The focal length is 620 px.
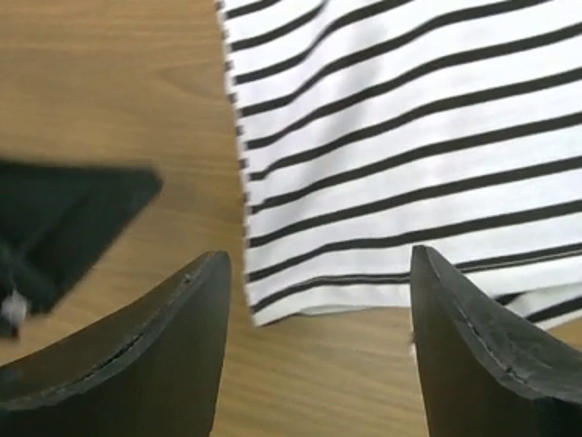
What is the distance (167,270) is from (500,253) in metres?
0.20

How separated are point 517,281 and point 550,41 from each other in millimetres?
105

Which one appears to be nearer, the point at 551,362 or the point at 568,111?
the point at 551,362

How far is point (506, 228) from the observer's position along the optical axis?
0.858 ft

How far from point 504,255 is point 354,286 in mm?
73

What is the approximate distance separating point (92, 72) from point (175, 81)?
0.218 feet

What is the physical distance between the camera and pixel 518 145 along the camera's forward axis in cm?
26.2

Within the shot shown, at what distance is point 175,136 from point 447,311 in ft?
0.94

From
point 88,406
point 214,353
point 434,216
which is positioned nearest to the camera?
point 88,406

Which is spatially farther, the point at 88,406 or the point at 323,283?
the point at 323,283

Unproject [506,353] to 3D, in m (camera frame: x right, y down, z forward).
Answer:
(0.029, 0.018, 0.083)

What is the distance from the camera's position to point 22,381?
7.6 cm

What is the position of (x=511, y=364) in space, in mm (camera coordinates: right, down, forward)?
(28, 19, 78)

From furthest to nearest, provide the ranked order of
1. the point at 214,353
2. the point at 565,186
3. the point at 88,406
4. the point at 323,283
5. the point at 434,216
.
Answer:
the point at 323,283, the point at 434,216, the point at 565,186, the point at 214,353, the point at 88,406

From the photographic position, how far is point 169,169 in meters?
0.37

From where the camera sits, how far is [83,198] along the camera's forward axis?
26.9 centimetres

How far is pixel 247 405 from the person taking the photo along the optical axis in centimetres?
34.6

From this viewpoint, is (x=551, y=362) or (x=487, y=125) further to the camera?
(x=487, y=125)

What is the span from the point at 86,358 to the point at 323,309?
237 mm

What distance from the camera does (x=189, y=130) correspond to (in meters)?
0.36

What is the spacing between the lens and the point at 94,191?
27.3 cm

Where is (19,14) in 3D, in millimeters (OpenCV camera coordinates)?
(-185, -139, 427)

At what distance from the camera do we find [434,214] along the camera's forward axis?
0.28 m
